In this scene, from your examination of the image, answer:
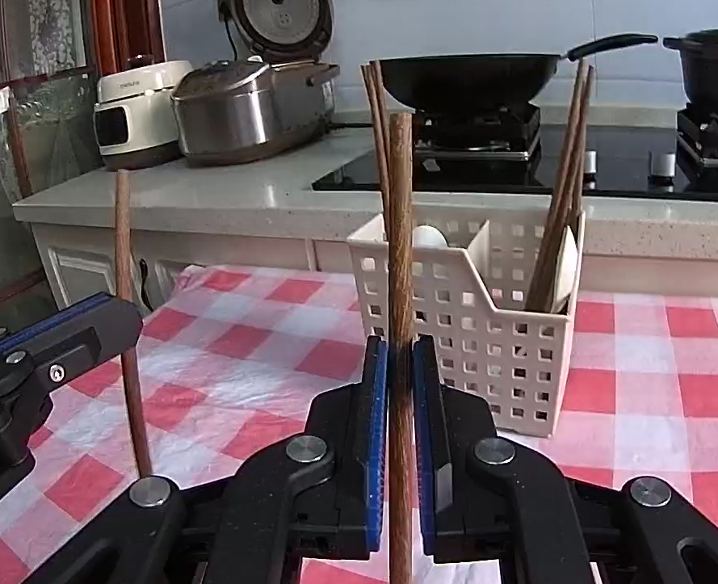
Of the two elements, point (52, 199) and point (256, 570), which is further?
point (52, 199)

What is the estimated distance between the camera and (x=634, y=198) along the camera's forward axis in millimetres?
483

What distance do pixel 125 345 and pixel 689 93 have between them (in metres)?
0.786

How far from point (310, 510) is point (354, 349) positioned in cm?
40.4

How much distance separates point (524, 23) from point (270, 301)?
0.771m

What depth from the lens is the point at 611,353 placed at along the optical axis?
40.5 cm

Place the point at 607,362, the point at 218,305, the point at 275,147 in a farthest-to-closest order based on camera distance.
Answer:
the point at 275,147 > the point at 218,305 > the point at 607,362

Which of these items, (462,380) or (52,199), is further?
(52,199)

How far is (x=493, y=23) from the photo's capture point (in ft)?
2.968

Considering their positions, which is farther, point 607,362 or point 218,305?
point 218,305

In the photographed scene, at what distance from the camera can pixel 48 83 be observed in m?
1.114

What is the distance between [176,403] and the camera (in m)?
0.424

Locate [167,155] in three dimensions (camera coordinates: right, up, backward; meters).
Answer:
(-0.426, 0.288, -1.012)

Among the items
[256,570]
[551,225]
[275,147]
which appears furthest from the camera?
[275,147]

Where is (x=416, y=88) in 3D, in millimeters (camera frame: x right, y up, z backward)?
(82, 298, -687)

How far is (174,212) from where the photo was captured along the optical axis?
26.91 inches

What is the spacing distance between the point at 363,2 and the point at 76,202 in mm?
753

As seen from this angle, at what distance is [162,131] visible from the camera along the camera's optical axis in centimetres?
98.2

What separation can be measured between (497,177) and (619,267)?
0.201m

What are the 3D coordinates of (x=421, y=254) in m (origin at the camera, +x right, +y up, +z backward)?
(0.039, 0.023, -0.306)

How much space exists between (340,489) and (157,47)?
1.498 metres

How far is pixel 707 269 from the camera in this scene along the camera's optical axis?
428 mm

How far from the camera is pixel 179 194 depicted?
744mm
